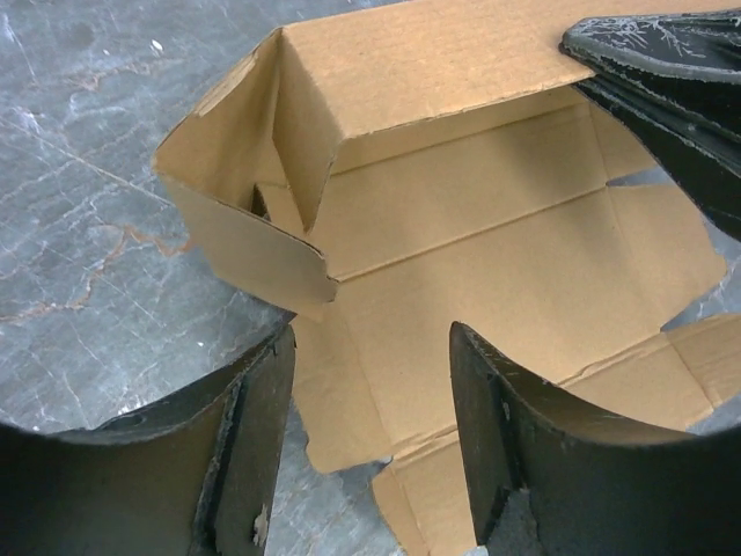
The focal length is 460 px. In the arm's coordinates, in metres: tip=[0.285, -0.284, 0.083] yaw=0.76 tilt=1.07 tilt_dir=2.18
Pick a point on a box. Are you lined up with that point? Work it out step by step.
Box: pixel (395, 174)
Going straight down, the gripper lands at: (333, 345)
Gap right in the picture ≈ 0.030 m
Gap up in the picture ≈ 0.088 m
Picture right, in the arm's axes = (cos(yaw), sin(yaw)) = (cos(0.76), sin(0.76)) = (0.725, 0.689)
Picture up, in the arm's axes = (-sin(yaw), cos(yaw)) = (-0.689, 0.725)
Move = gap right × picture right + gap up × picture up = 0.030 × (0.725, 0.689) + 0.088 × (-0.689, 0.725) = (-0.039, 0.084) m
Target = tip + move = (0.285, -0.284) + (-0.039, 0.084) = (0.246, -0.200) m
Distance to move = √((-0.039)² + 0.084²) = 0.093 m
Lined up (within 0.02 m)? 0.093 ≥ 0.02, so no
